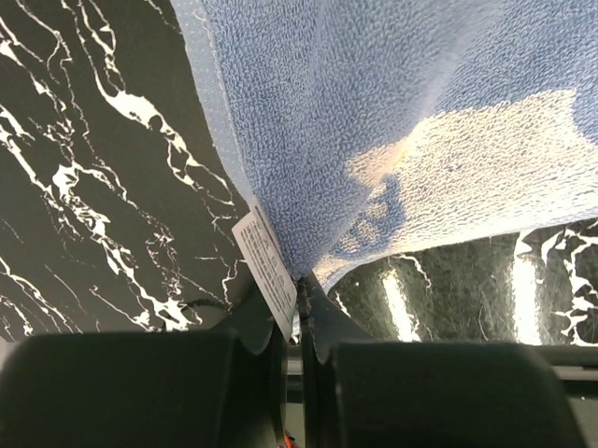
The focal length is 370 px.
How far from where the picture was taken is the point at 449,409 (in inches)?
1.18

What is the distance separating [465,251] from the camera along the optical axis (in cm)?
17.3

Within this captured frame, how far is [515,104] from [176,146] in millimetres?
150

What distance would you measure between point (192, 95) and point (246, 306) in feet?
0.371

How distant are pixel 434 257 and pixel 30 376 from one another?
0.173 meters

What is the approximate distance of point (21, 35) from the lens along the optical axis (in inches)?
6.81

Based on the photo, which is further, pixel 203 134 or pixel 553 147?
pixel 203 134

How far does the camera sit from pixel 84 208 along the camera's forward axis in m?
0.231

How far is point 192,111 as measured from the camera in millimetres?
171

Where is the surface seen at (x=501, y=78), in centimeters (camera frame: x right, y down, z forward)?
(6.7, -5.0, 12.0)

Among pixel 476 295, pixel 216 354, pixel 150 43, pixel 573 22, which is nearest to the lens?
pixel 216 354

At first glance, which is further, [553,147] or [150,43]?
[150,43]

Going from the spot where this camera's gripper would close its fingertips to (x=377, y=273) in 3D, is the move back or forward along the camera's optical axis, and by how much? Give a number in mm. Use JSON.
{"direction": "forward", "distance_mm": 46}

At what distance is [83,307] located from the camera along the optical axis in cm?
30.2

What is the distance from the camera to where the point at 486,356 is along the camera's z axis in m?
0.033

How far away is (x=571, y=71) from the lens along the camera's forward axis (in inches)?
4.64

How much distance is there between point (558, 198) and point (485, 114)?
0.047m

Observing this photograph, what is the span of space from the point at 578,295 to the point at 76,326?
1.221 ft

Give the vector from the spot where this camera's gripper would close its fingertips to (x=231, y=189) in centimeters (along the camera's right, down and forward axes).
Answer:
(-3.4, -3.9, 4.2)

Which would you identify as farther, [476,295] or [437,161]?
[476,295]

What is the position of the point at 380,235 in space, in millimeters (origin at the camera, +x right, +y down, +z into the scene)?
(33, 3, 148)

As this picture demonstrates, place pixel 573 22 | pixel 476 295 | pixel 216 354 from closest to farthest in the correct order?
pixel 216 354, pixel 573 22, pixel 476 295

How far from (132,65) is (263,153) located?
0.087 m

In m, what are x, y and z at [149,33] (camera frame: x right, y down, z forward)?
(-0.065, -0.084, 0.155)

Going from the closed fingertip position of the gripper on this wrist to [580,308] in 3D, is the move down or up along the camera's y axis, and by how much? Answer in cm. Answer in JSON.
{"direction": "down", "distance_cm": 2.0}

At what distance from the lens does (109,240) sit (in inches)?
9.53

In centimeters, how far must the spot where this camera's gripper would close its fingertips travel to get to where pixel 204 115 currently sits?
8.7
